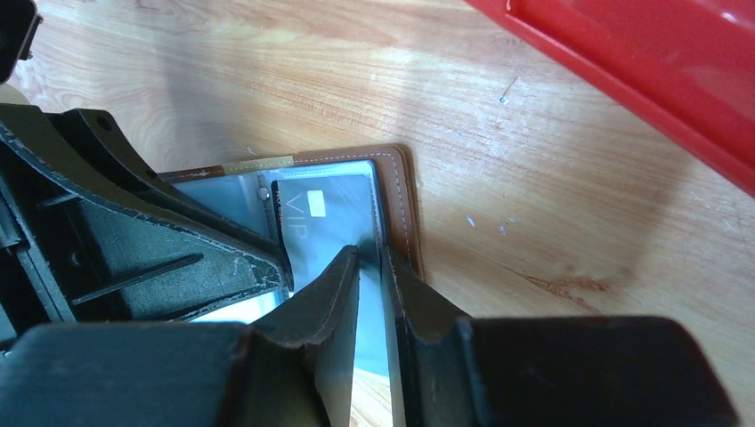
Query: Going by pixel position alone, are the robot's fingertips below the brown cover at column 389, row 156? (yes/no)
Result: Yes.
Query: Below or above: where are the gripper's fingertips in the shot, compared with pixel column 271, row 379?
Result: Above.
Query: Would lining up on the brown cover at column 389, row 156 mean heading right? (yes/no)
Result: Yes.
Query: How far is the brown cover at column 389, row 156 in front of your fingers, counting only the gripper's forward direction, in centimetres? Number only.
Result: 2.2
